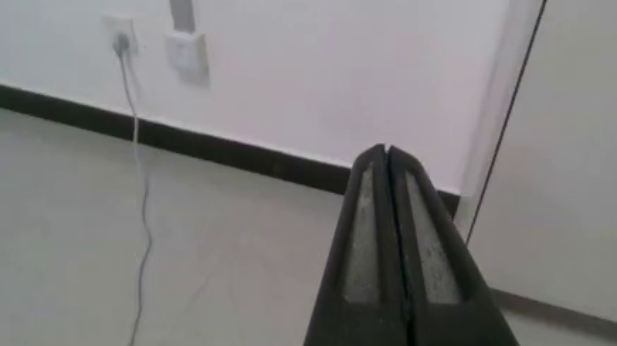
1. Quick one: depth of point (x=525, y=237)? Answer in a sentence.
That's 637 mm.
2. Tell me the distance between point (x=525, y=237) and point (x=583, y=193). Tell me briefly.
Best guess: 108 mm.
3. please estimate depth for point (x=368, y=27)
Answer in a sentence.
The camera is 829 mm from point (x=368, y=27).
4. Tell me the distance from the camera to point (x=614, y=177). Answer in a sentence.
The camera is 536 mm from point (x=614, y=177).
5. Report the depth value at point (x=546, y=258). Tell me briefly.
Depth: 648 mm.
